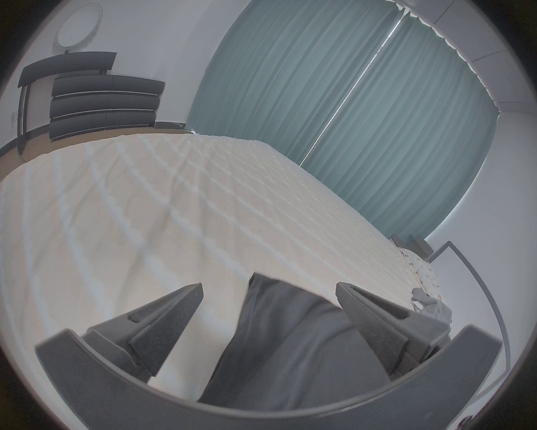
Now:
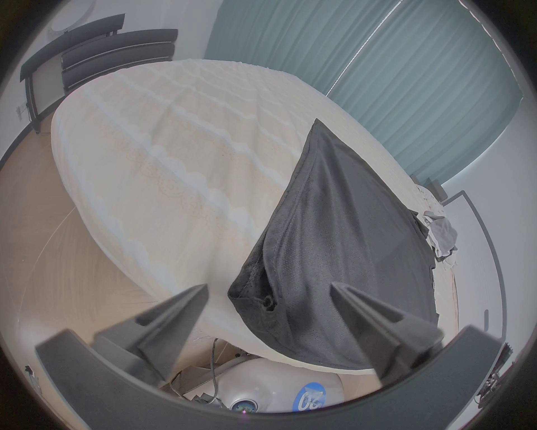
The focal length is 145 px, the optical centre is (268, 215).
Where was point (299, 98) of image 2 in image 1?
[253, 187]
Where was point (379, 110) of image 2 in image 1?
[355, 175]
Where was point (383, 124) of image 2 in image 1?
[359, 189]
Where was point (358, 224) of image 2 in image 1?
out of view
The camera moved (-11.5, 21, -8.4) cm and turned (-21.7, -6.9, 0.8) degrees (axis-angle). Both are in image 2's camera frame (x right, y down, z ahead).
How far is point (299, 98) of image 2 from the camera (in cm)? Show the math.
Match in image 1: (253, 187)
Lens distortion: too large to triangulate
Depth by eye ≈ 45.2 cm
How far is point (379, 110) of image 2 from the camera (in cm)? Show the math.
Match in image 1: (355, 175)
Lens distortion: too large to triangulate
Depth by eye ≈ 101.3 cm
